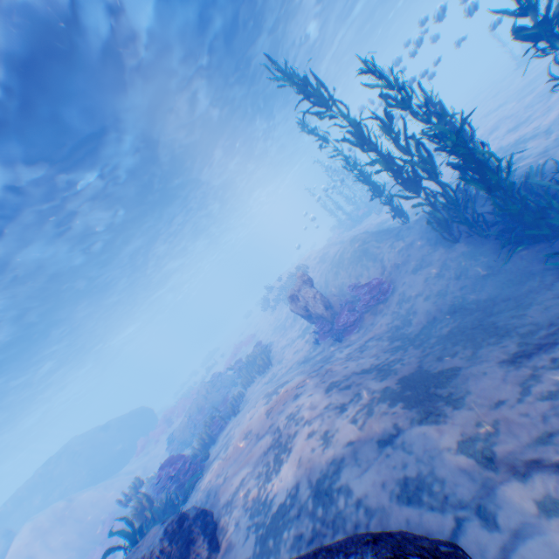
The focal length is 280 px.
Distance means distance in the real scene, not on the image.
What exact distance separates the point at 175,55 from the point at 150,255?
18565 millimetres

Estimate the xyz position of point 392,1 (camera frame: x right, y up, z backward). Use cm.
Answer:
(1091, 2683, -2695)

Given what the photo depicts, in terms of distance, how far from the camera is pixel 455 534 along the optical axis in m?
2.82

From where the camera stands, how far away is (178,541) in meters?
4.98

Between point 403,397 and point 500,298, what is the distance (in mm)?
3630

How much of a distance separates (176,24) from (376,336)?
13131 mm

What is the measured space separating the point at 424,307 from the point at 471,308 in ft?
5.10

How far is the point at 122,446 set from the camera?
27.3 m

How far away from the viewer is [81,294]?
20.9 metres

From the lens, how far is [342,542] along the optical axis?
98.3 inches

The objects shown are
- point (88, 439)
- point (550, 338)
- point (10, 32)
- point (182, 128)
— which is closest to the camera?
point (550, 338)

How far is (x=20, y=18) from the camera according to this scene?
21.9 feet

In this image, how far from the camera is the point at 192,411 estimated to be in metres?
19.1

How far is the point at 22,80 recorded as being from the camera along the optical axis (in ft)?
25.1

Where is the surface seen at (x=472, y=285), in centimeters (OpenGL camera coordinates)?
(506, -15, -730)

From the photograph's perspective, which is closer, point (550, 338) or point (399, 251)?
point (550, 338)

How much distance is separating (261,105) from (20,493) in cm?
3976

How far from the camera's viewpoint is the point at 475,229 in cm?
780

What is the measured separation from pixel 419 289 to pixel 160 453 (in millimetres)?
21834

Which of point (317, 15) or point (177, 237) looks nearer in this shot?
point (317, 15)

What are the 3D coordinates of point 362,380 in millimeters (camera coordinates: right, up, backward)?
(1793, -2168, -6008)

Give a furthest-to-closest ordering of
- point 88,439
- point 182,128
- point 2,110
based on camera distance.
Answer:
point 88,439
point 182,128
point 2,110

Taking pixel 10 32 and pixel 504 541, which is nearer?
pixel 504 541
